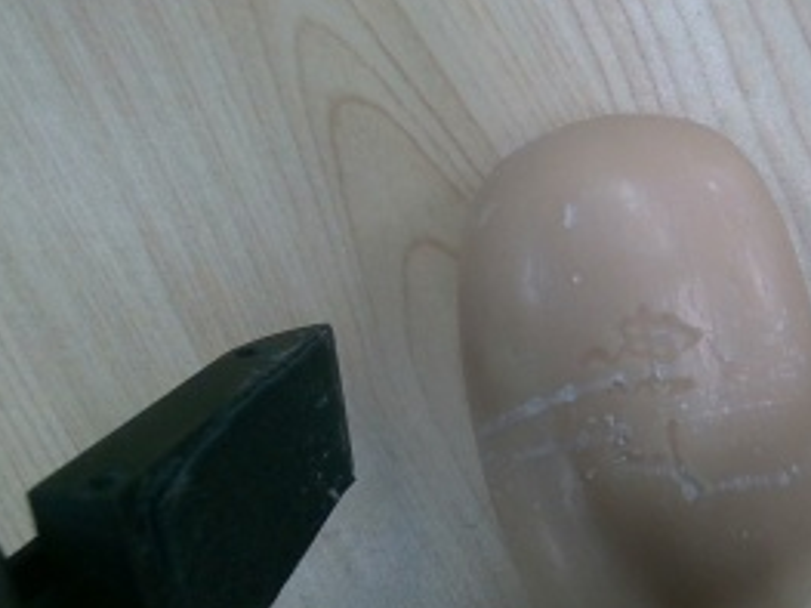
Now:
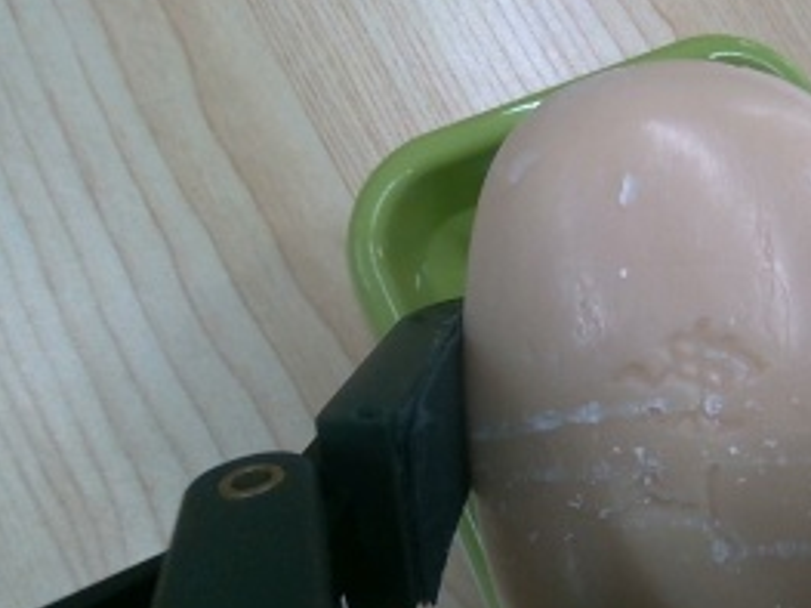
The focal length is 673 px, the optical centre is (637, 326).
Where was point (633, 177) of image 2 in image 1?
moved
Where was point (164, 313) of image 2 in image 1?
out of view
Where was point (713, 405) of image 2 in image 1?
moved
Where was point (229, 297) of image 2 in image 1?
out of view
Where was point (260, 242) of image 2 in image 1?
out of view
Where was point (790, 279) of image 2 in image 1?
moved
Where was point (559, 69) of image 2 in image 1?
out of view
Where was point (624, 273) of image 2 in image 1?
moved
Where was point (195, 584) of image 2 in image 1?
on the gripper
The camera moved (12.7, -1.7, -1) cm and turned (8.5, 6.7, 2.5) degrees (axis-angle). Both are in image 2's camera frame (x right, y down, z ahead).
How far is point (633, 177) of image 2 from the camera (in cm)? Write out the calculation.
Same point in image 1: it moved, so can't triangulate
Depth ~ 7.6 cm
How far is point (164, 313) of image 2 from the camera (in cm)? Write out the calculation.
Same point in image 1: out of view, so can't triangulate
Depth ~ 14.3 cm
